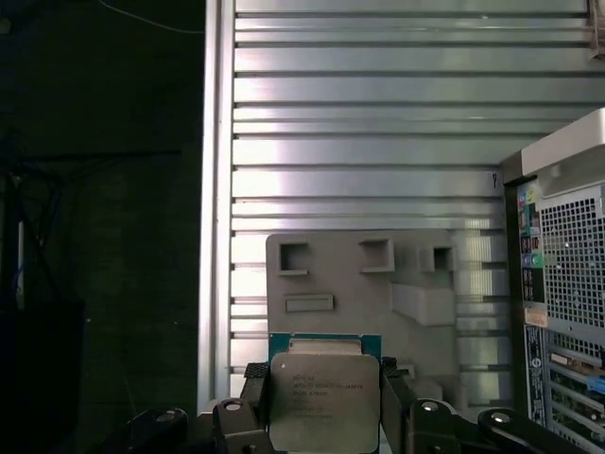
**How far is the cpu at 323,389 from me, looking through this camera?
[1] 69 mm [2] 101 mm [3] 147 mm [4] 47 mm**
3

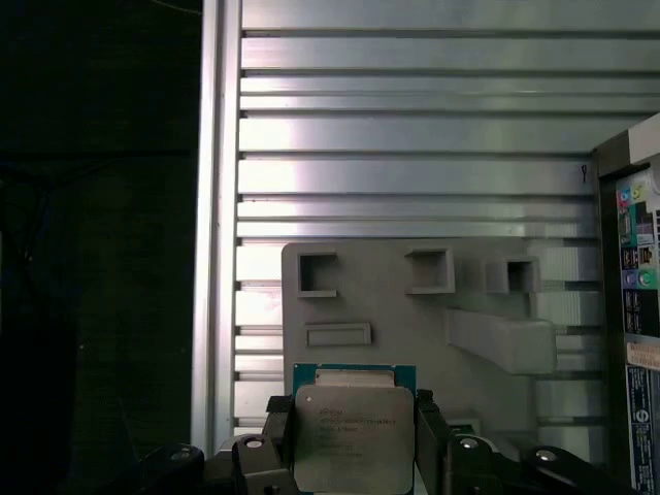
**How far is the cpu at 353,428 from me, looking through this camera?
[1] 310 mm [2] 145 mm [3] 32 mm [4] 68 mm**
2

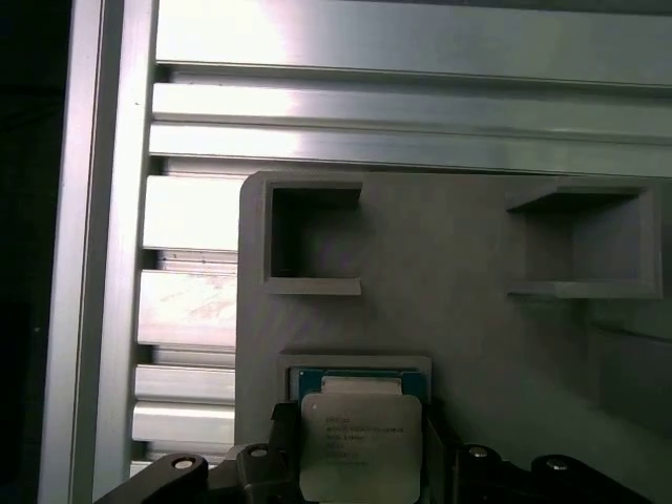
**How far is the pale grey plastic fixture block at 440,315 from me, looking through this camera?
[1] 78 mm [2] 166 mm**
2

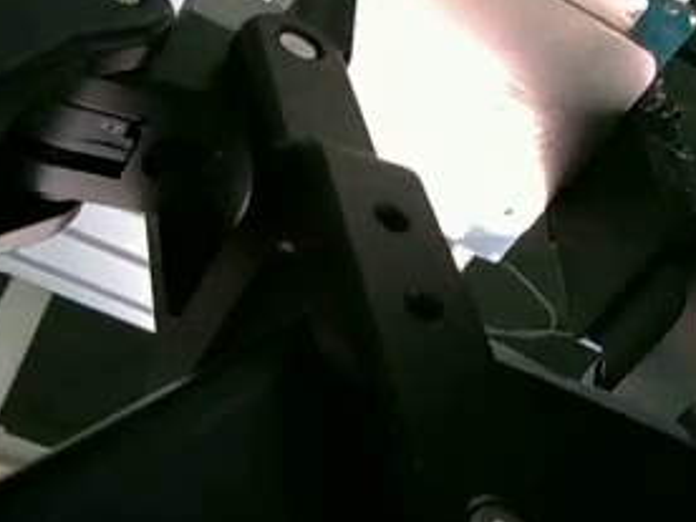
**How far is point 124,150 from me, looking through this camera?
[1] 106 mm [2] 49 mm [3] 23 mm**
1

